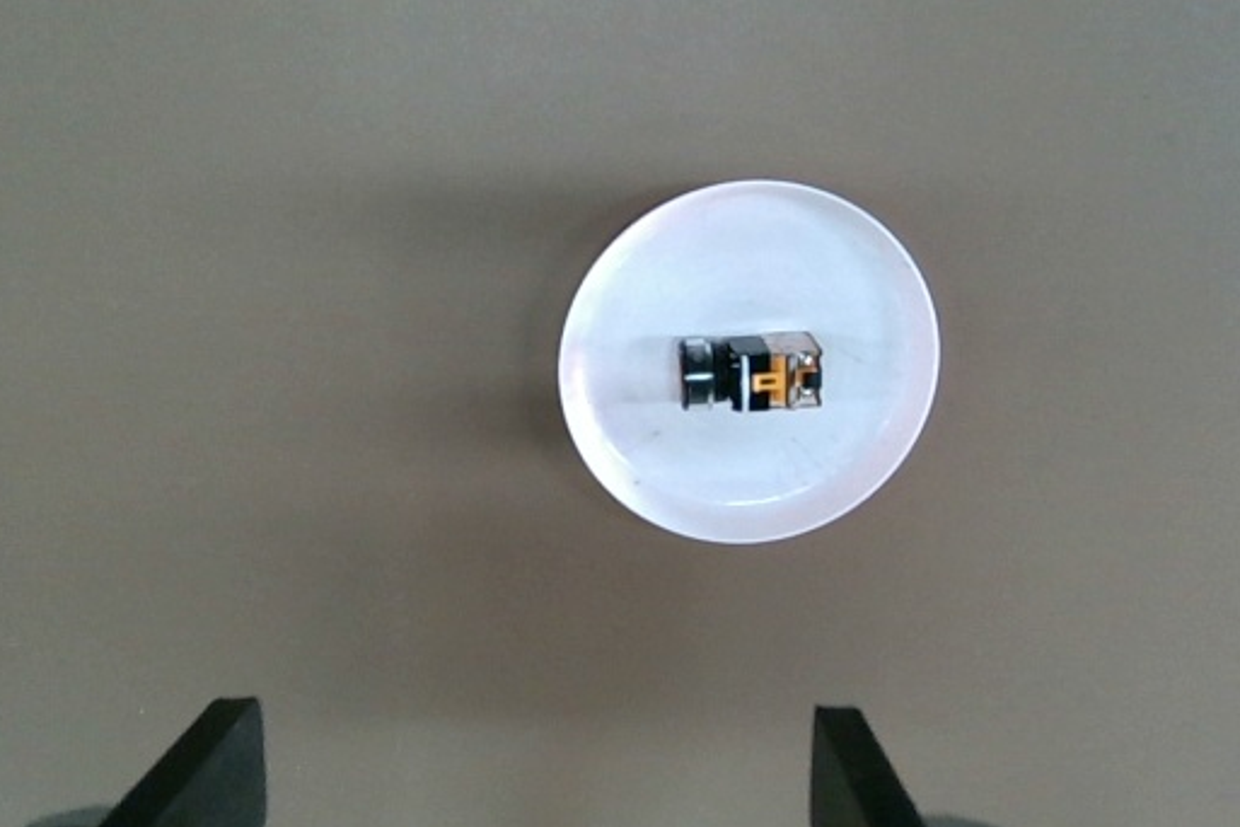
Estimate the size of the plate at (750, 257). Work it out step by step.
Real size: about 18.4 cm
Edges: (559, 361), (936, 361)
Size in pixels = 936 - 559 = 377 px
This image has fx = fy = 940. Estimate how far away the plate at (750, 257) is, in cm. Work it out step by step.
Distance = focal length * real size / size in pixels = 940 * 18.4 / 377 = 45.9 cm
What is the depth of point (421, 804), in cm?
55.7
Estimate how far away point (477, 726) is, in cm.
54.0
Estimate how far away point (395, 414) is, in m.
0.48
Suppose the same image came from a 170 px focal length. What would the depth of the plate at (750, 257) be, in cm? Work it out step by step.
Distance = focal length * real size / size in pixels = 170 * 18.4 / 377 = 8.3 cm
